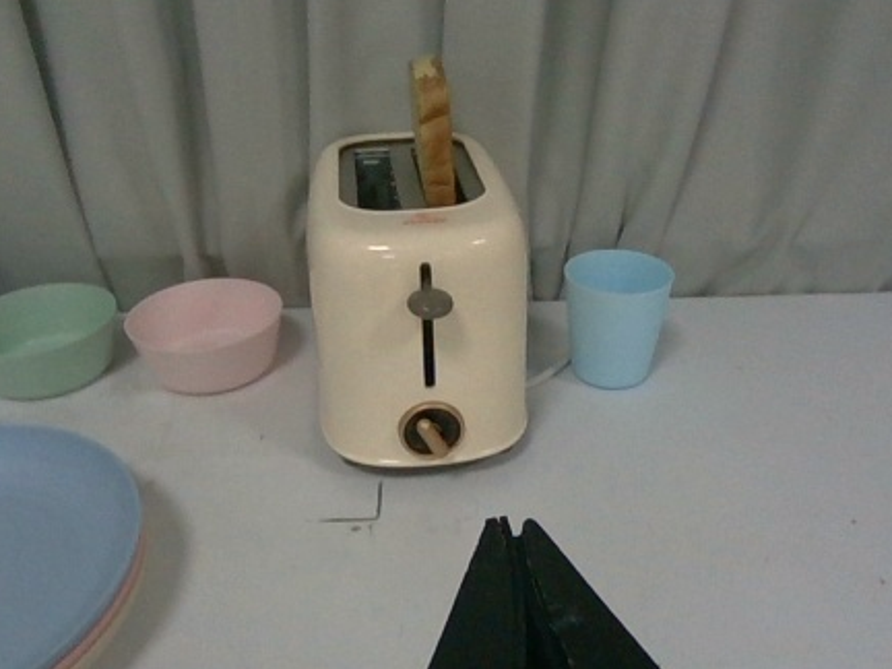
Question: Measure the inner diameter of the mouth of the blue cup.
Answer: approximately 2.7 inches

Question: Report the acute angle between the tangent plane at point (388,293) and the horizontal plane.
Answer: approximately 81 deg

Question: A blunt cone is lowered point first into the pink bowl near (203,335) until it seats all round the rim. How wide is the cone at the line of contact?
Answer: approximately 4.2 inches

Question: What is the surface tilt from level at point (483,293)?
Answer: approximately 82 deg

